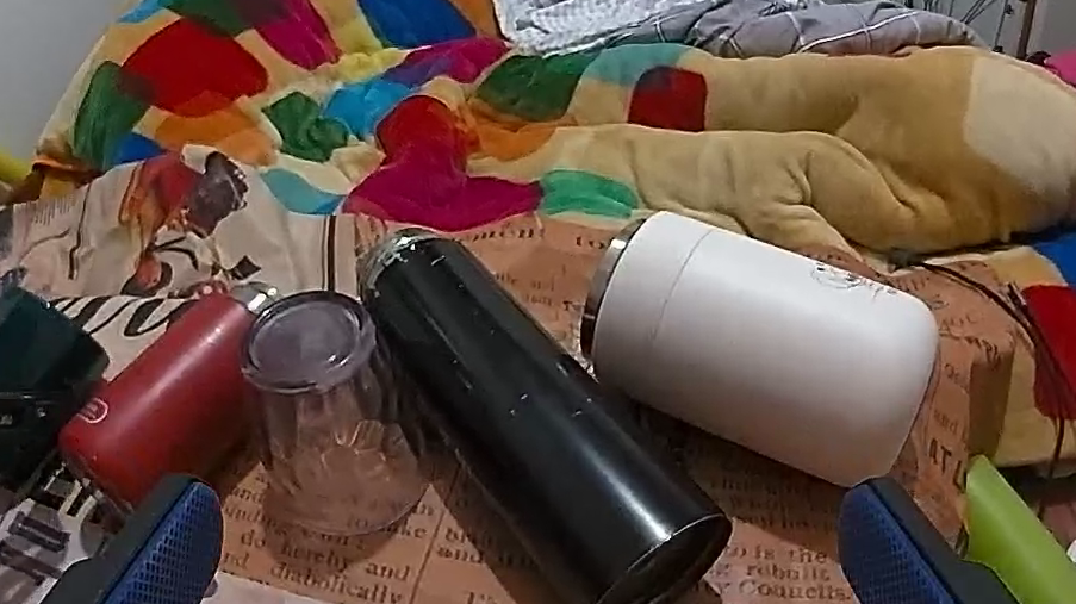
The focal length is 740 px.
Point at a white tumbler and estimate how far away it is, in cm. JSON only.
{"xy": [767, 344], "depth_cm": 27.5}
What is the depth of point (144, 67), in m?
0.77
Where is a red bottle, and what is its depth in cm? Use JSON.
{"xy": [160, 398], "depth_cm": 29.4}
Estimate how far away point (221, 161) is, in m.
0.62
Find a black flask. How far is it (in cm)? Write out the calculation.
Position in the image: (547, 434)
Endpoints: (471, 474), (588, 372)
Size in pixels = sqrt((588 - 471)^2 + (474 - 372)^2) = 155 px
True size ≈ 6.0 cm
Distance = focal length * true size / size in pixels = 740 * 6.0 / 155 = 28.6 cm
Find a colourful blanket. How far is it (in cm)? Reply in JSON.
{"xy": [428, 88], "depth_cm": 82.8}
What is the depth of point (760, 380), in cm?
27.7
